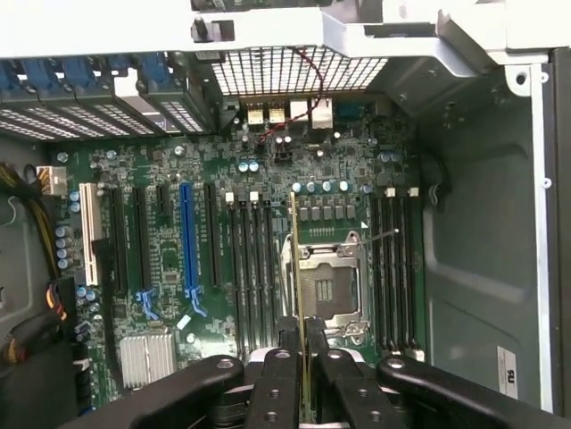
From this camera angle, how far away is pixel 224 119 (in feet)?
1.007

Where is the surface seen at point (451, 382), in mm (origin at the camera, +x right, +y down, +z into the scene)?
(44, 43, 90)

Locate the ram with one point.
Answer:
(295, 260)

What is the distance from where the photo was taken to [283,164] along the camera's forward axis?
31.0 cm

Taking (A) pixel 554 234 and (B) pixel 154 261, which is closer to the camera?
(A) pixel 554 234

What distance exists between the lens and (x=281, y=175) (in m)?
0.310

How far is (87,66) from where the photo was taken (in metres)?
0.185

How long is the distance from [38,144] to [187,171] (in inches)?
5.00

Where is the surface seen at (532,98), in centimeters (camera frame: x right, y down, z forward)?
(11.8, -5.7, 16.6)

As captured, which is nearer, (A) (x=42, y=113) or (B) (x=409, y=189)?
(A) (x=42, y=113)

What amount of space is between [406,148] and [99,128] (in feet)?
0.836

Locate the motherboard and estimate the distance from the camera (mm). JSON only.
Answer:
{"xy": [169, 260], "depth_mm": 308}

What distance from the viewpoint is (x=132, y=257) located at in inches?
12.06

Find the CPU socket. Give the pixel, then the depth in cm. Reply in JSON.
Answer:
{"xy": [322, 287], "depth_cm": 31.2}

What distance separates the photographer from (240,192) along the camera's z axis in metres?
0.306

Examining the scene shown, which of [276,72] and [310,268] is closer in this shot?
[276,72]

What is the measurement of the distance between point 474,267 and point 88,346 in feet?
1.058

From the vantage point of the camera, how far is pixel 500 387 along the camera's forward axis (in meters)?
0.220

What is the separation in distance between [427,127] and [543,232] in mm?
152

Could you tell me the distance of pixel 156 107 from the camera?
0.224 metres
